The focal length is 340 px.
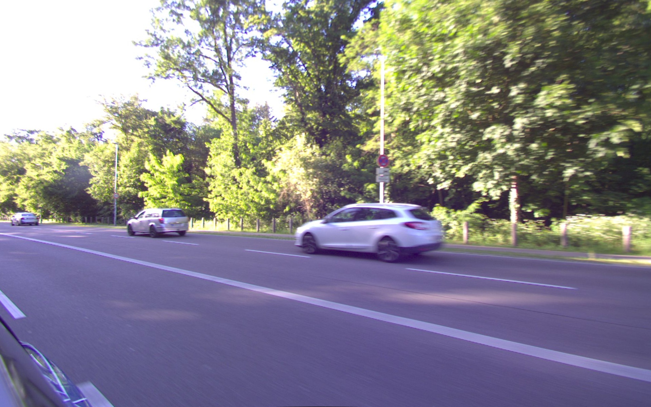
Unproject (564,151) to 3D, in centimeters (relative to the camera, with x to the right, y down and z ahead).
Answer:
(785, -159, 1087)

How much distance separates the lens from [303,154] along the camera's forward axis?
21747mm

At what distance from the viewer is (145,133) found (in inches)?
1845

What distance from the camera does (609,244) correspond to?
37.7 ft

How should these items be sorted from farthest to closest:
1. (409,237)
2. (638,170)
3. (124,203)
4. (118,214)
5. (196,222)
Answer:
(118,214) → (124,203) → (638,170) → (196,222) → (409,237)

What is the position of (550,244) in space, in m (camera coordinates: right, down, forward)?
(8.50, 1.49, 12.48)

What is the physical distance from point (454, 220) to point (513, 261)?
7.27 ft

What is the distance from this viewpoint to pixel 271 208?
2442 centimetres

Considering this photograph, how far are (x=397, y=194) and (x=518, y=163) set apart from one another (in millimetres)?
10494

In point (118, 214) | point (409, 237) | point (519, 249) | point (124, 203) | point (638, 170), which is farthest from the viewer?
point (118, 214)

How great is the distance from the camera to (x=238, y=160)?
29366 mm

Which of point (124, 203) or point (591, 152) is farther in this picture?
point (124, 203)

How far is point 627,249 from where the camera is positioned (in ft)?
36.0

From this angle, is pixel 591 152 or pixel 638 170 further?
pixel 638 170

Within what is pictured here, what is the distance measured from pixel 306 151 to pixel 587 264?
16.3 meters

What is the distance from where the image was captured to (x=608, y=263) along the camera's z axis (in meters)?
8.11

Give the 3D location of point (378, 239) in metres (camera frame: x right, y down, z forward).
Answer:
(1.49, 0.91, 8.61)

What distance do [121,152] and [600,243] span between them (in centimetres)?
4435

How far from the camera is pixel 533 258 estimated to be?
28.4 ft

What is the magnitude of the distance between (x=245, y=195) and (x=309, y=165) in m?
10.7

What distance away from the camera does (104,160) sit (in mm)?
38826

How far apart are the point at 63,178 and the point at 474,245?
50.8m
